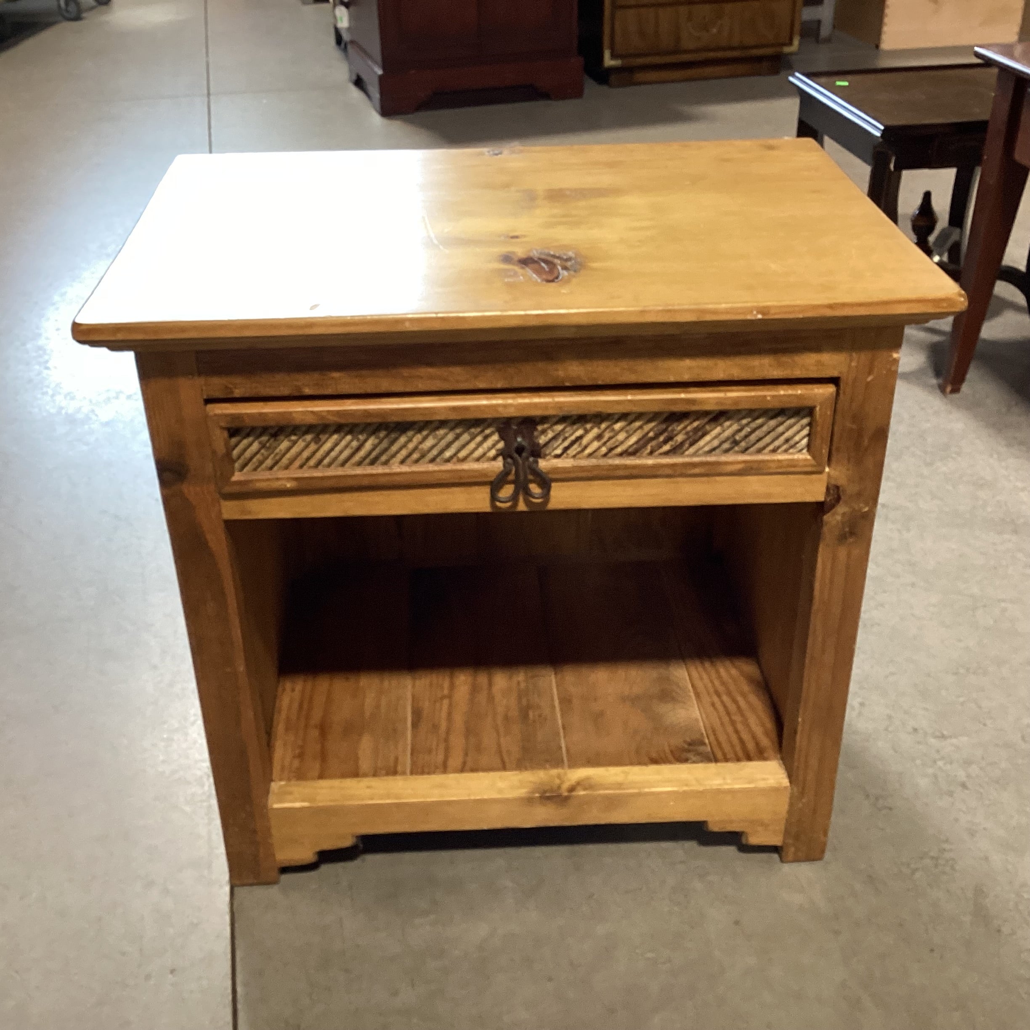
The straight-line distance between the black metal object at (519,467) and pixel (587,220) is 0.8 feet.
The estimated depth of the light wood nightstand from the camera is 4.9 feet.
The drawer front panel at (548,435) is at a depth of 4.9 feet.
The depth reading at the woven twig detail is 4.9 feet.
